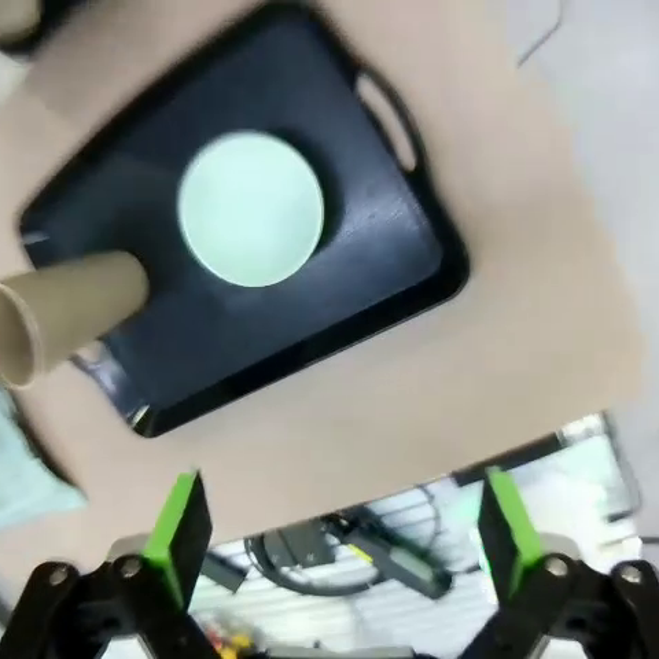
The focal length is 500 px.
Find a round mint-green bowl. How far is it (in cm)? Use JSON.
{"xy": [250, 192], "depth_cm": 35.8}
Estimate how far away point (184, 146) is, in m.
0.405
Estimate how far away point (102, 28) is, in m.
0.384
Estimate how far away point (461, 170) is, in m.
0.365
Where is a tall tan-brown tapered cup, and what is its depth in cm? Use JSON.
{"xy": [33, 319], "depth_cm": 30.5}
